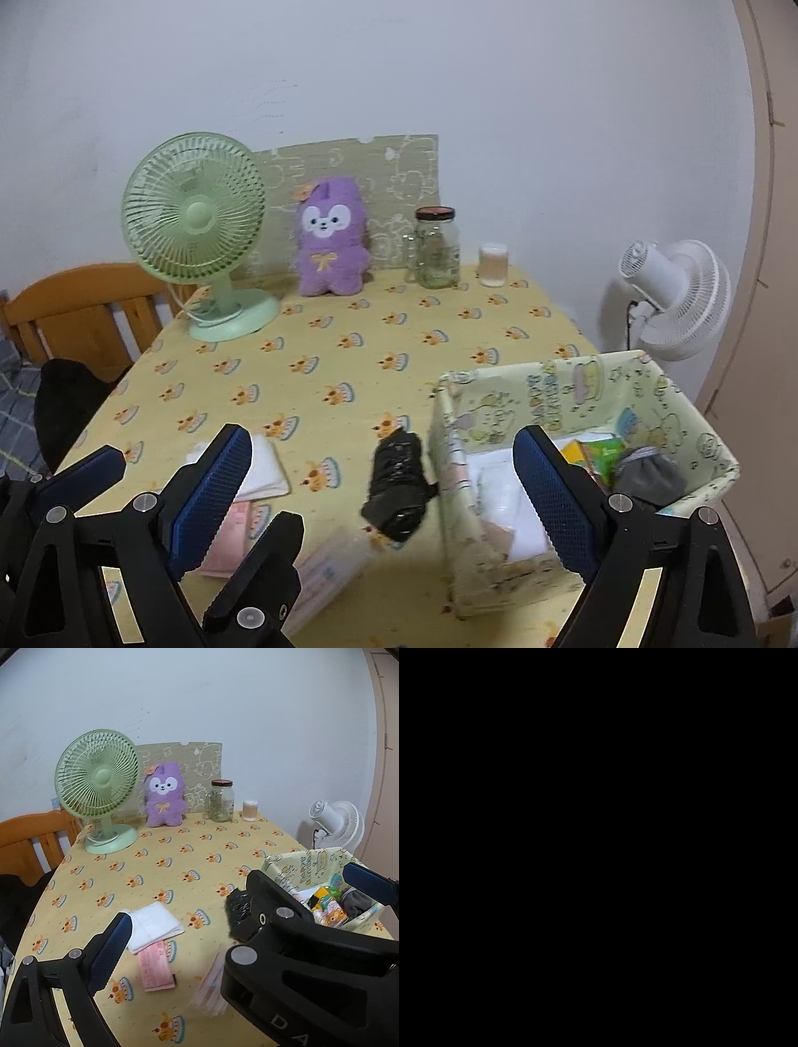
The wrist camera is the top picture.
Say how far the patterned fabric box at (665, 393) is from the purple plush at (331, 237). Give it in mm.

546

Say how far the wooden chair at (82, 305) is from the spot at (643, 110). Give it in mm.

1525

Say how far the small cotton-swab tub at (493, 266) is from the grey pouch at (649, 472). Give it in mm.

489

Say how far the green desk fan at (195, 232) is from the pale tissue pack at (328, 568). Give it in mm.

413

